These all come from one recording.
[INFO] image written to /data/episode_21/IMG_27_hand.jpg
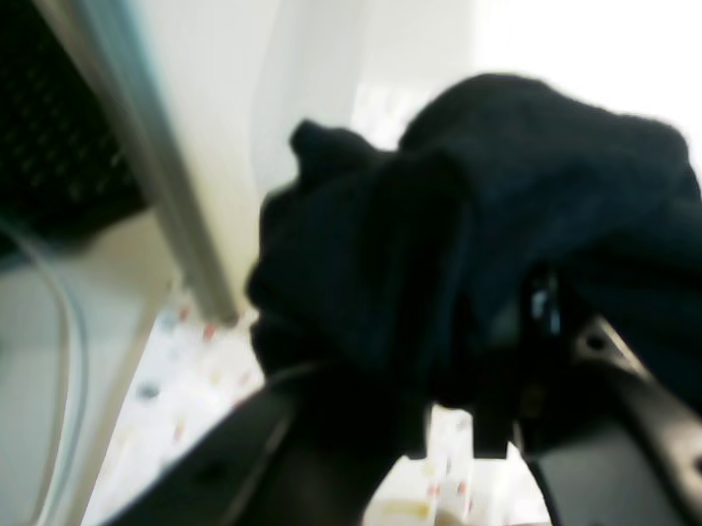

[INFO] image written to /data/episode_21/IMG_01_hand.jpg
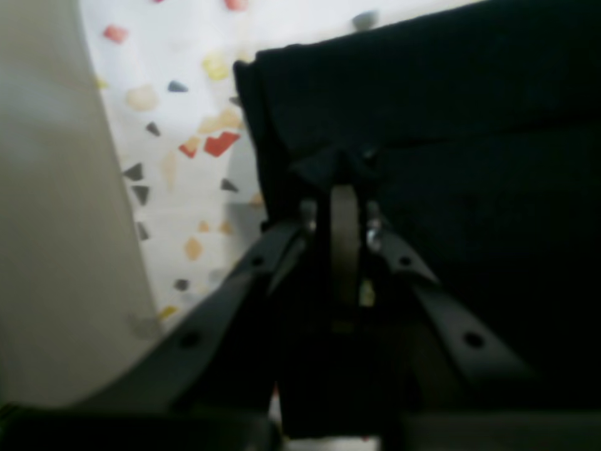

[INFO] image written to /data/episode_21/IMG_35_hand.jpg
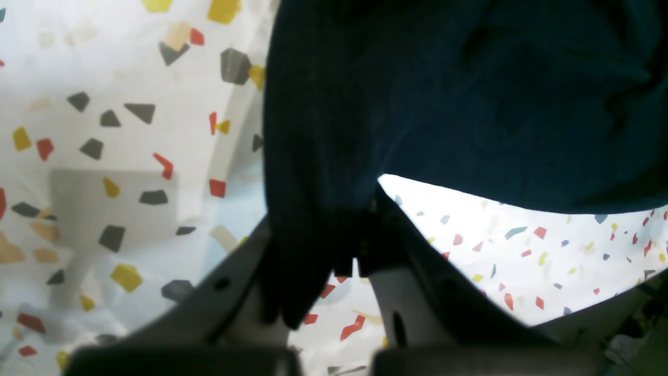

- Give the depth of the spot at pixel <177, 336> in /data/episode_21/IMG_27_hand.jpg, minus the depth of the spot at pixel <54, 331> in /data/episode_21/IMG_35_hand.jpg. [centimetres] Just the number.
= 29.7
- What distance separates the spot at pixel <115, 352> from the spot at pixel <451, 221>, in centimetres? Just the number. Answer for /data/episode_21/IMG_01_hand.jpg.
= 20.3
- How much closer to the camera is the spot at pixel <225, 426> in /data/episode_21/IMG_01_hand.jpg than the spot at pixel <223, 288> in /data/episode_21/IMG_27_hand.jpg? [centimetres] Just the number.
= 35.0
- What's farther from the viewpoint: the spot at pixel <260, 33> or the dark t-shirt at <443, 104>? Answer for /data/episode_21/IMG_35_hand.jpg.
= dark t-shirt at <443, 104>
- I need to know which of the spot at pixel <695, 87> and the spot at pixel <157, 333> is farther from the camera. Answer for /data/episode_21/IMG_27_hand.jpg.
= spot at pixel <695, 87>
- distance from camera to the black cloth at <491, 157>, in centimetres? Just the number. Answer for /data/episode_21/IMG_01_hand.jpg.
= 12.0
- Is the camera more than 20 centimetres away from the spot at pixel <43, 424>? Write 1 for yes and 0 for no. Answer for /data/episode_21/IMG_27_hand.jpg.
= 1
